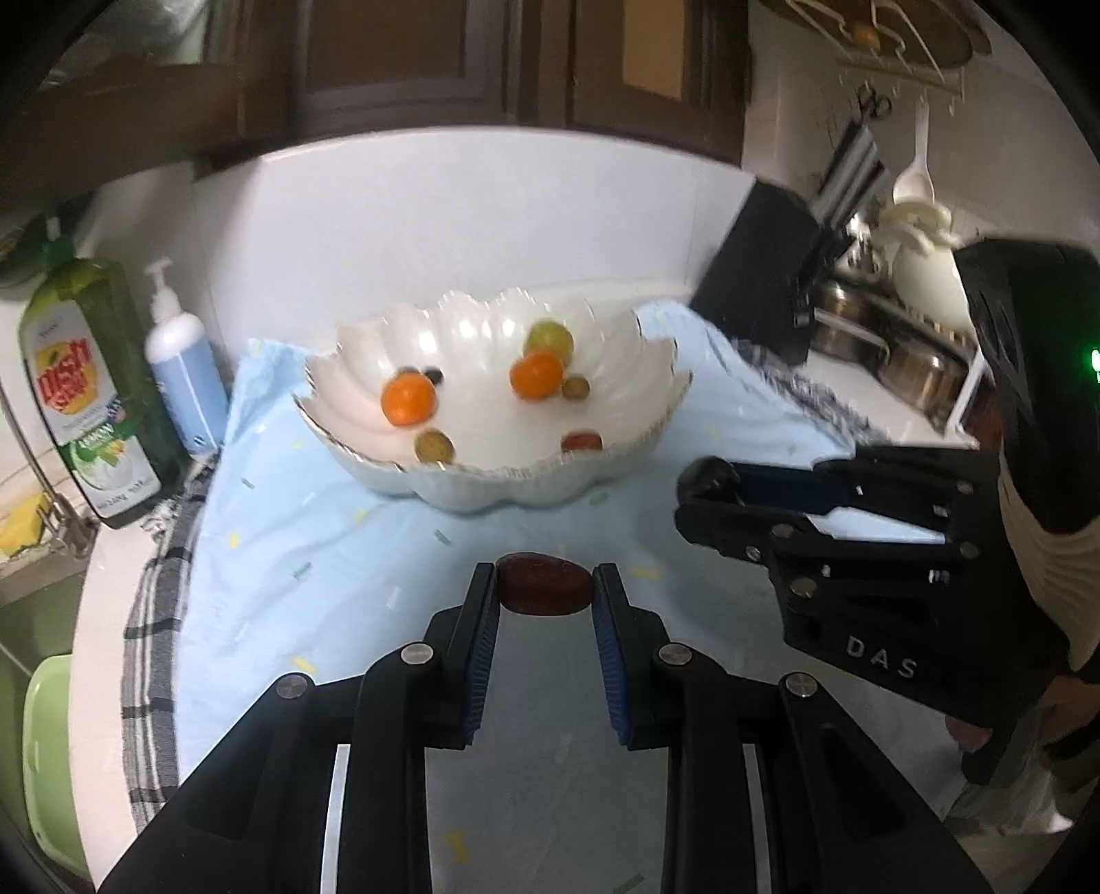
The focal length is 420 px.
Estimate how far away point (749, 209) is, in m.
0.39
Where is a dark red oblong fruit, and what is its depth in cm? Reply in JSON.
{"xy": [545, 583], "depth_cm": 11.8}
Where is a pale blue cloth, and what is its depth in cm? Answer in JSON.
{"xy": [310, 551], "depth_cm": 22.7}
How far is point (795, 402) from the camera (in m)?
0.40
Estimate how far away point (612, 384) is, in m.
0.35
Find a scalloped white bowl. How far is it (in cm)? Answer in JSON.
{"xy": [358, 344], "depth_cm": 33.4}
